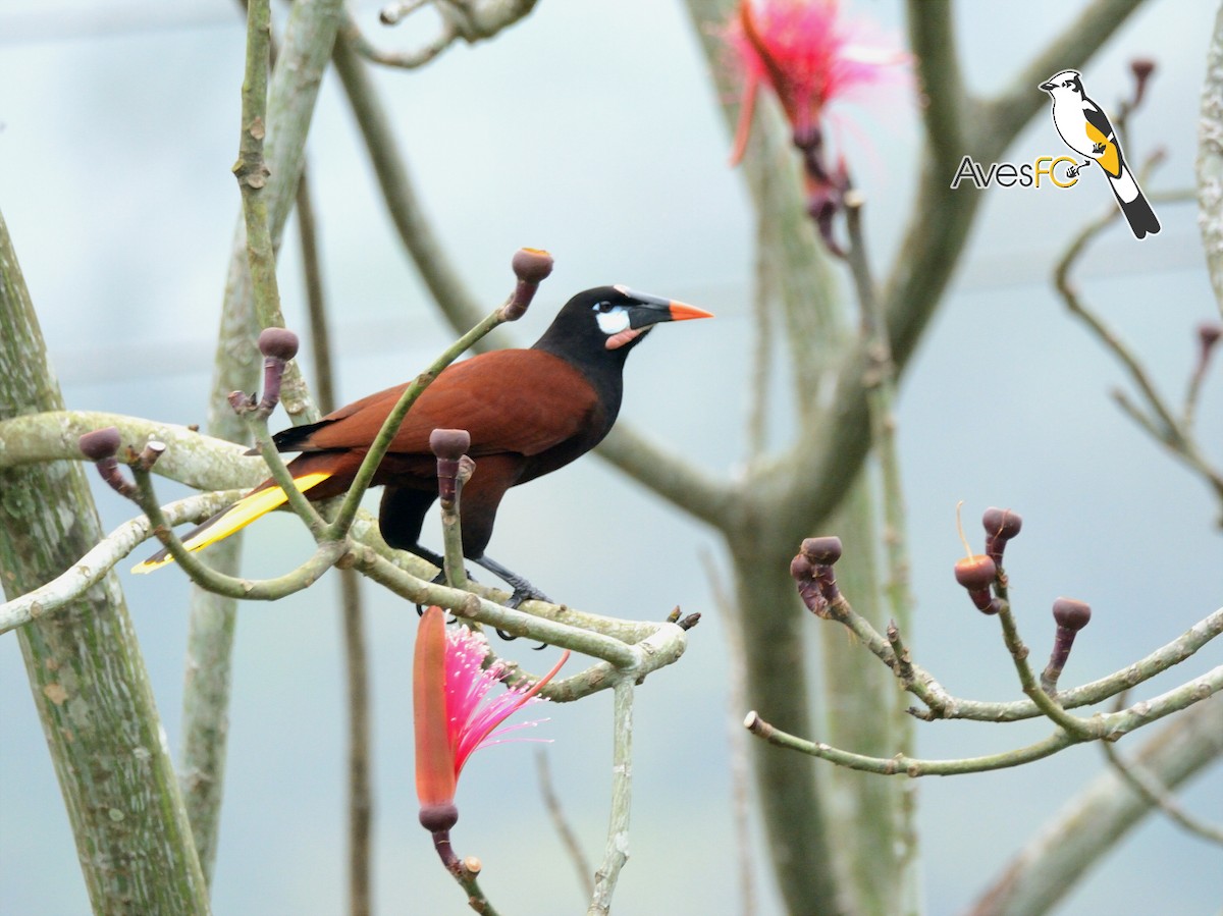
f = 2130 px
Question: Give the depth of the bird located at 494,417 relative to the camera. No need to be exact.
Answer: about 1.55 metres

